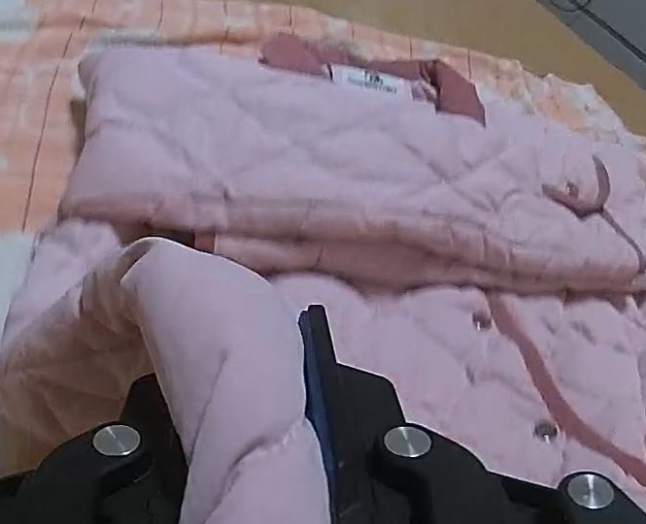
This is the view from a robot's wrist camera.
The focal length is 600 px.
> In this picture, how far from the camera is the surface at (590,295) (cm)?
Roughly 43.9 centimeters from the viewpoint.
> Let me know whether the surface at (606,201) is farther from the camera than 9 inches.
yes
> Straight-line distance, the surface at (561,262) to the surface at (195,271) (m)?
Roughly 0.367 meters in a straight line.
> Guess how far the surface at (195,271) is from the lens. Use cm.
Approximately 10.2 centimeters.
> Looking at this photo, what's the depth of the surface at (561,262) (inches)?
Somewhere near 16.2 inches.
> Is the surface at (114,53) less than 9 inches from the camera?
no
